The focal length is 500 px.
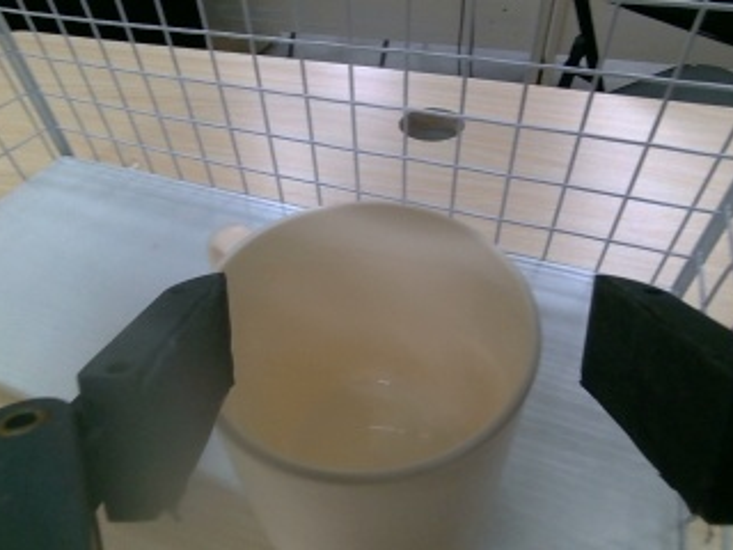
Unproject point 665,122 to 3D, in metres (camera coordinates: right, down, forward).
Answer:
(0.228, -0.116, 0.379)

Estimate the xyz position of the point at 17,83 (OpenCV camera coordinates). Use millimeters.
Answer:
(-360, -197, 506)

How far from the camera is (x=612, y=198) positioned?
31.4cm

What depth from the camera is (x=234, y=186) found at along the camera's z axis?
339 mm

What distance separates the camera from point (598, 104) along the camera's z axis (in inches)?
15.93

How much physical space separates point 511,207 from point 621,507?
0.185 metres

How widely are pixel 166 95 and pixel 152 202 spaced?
0.202m

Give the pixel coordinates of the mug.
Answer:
(383, 379)

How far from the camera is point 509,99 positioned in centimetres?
41.7

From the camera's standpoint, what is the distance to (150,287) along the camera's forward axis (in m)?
0.257

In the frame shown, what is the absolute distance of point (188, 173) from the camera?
356mm

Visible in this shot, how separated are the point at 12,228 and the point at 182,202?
10.3 cm

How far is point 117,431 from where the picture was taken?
0.218 feet

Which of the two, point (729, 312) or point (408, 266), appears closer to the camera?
point (408, 266)

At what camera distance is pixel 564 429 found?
0.627 feet

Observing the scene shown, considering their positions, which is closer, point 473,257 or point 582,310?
point 473,257

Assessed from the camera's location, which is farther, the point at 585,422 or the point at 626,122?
the point at 626,122

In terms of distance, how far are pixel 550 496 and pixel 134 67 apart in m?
0.552
